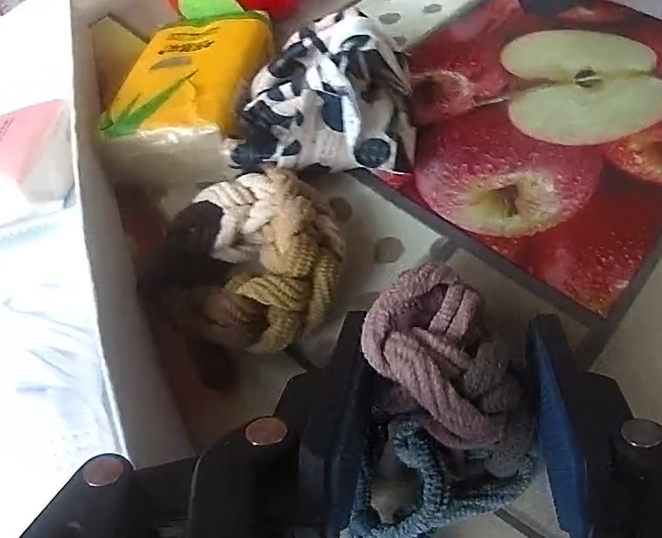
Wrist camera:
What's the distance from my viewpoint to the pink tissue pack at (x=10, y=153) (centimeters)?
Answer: 18.7 centimeters
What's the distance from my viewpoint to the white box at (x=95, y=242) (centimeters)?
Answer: 13.9 centimeters
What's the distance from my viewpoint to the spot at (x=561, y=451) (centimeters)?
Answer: 7.8 centimeters
